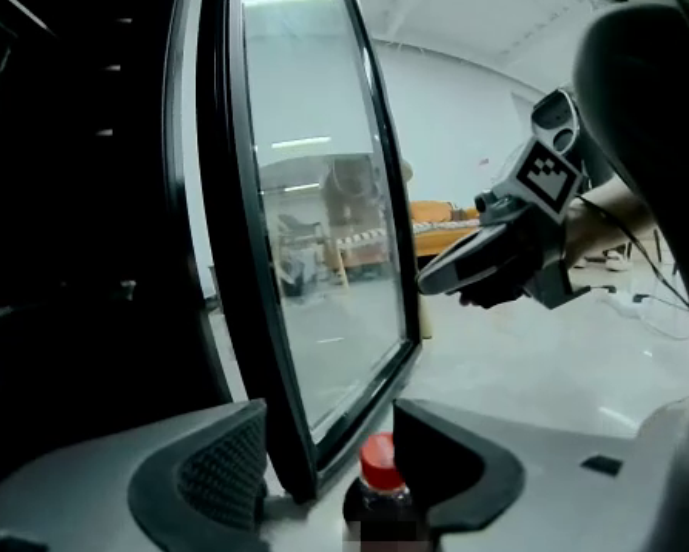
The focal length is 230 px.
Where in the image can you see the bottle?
(378, 486)

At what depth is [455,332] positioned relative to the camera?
593mm

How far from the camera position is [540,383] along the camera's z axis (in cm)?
31.1

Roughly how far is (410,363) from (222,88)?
1.481 feet

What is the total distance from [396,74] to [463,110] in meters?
0.937

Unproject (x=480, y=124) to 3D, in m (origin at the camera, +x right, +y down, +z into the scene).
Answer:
(1.742, -1.946, 2.478)

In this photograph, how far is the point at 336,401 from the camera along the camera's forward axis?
0.276 m

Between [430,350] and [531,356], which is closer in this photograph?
[531,356]

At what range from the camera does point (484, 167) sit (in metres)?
2.451

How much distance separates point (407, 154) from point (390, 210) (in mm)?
2297

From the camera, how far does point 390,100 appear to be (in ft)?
7.378

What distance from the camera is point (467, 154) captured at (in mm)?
2449

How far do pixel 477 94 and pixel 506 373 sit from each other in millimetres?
3705

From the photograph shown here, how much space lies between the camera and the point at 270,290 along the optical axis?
170 millimetres

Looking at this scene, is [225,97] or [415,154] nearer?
[225,97]

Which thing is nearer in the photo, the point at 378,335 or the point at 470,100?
the point at 378,335

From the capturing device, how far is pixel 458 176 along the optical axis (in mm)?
2430

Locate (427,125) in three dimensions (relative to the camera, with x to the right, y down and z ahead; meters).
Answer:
(0.966, -1.730, 2.365)
